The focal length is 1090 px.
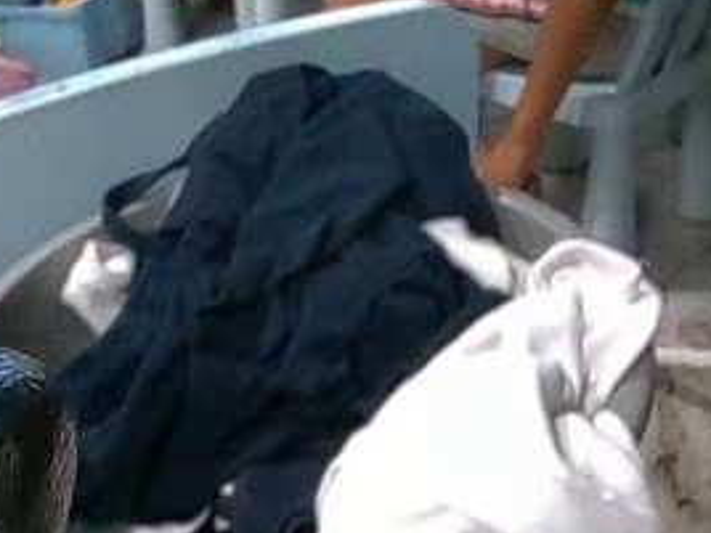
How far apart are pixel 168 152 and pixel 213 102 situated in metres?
0.04

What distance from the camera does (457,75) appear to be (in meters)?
0.72

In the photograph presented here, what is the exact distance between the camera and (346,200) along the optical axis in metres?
0.56

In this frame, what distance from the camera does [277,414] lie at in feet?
1.68

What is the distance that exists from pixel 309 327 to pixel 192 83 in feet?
0.64

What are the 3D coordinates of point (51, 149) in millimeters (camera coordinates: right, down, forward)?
(-176, -67, 624)

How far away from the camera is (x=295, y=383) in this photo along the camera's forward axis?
51.5 centimetres

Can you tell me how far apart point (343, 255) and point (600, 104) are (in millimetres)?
920

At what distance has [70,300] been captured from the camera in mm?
590

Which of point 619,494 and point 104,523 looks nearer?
point 619,494

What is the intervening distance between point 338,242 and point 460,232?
0.06 metres

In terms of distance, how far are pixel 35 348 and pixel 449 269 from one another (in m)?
0.22

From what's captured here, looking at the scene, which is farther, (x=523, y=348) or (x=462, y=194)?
(x=462, y=194)

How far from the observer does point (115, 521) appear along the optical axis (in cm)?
49.8

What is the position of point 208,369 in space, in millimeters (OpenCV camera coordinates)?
(-70, 49, 505)

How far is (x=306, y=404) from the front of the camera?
514mm

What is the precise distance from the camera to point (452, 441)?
0.38 m

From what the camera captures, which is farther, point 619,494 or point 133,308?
point 133,308

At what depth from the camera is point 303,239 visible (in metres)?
0.55

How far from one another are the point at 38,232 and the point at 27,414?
0.57 m

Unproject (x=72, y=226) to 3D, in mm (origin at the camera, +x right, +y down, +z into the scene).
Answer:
(-170, -23, 645)
